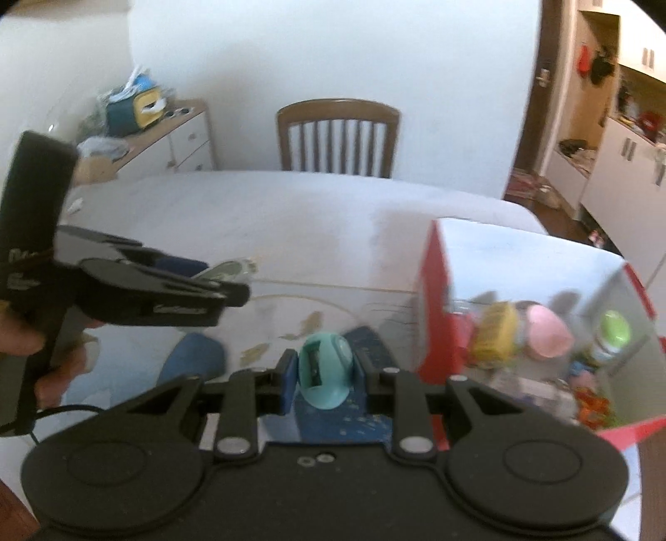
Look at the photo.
Q: Length of the straight line joining the spot at (140, 298) and the teal egg-shaped sharpener at pixel (323, 375) in centimeters? A rough figure will do.
A: 9
Q: Is the spot at (530, 369) nearer the camera than the teal egg-shaped sharpener at pixel (323, 375) is?
A: no
Q: Hey, which is nearer the camera, the spot at (339, 50) or the spot at (560, 117)?
A: spot at (339, 50)
Q: What's the range from the camera to the spot at (547, 243) in centimeters? A rough figure will do.
A: 27
Q: What's the distance from my viewpoint to the spot at (151, 505) in centimeters? A rough figure will do.
A: 4
